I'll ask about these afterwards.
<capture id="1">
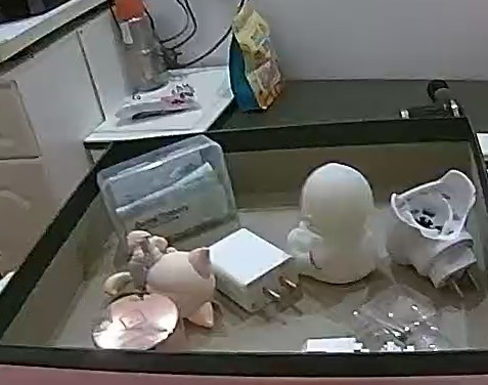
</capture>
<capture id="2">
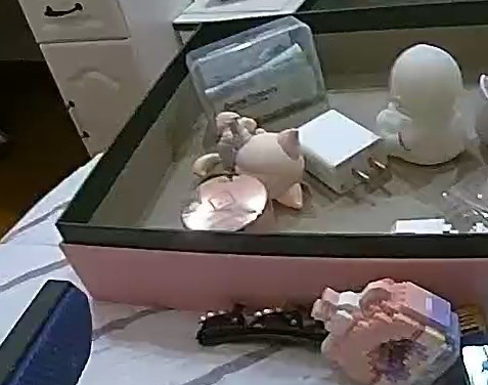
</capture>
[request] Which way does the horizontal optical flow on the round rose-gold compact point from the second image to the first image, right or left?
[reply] left
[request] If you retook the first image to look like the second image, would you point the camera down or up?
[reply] down
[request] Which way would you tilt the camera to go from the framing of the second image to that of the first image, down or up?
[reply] up
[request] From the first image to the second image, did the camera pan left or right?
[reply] left
